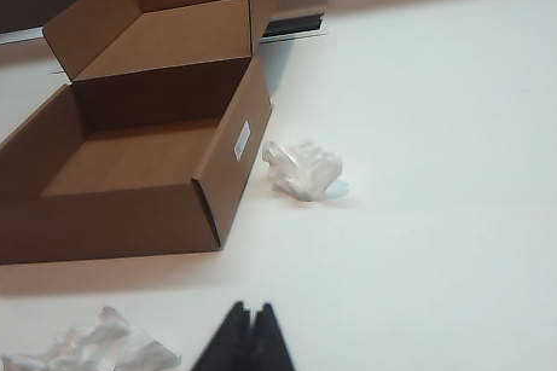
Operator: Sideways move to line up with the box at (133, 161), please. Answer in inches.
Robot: 6.2in to the left
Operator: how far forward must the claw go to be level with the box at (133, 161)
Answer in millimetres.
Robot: 343mm
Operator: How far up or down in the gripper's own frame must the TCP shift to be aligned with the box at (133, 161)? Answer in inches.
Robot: 8.7in down
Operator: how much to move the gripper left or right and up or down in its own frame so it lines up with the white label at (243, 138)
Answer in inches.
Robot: 1.9in to the left; 6.7in down
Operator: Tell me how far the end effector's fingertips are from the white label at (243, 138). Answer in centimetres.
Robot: 35.2cm
